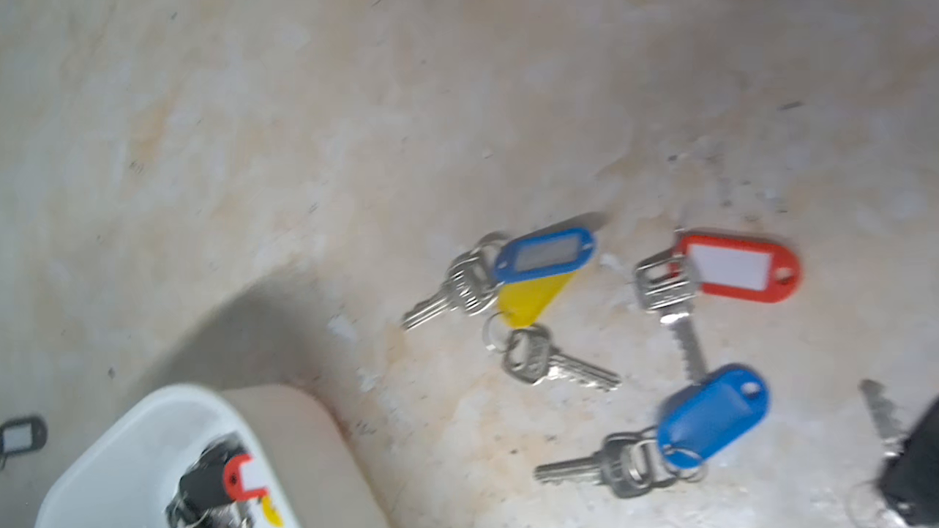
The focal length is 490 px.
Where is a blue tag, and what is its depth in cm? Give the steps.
Pixel: (724, 406)
Endpoints: (660, 450), (761, 379)
Size in the image = √((761 − 660)² + (450 − 379)²) = 123 px
Real size ≈ 4.8 cm
Depth = focal length × real size / size in the image = 490 × 4.8 / 123 = 19.1 cm
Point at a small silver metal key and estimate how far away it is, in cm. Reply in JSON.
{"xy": [534, 361], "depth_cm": 22.6}
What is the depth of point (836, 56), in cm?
18.9
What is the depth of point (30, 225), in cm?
34.2
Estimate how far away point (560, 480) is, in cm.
22.2
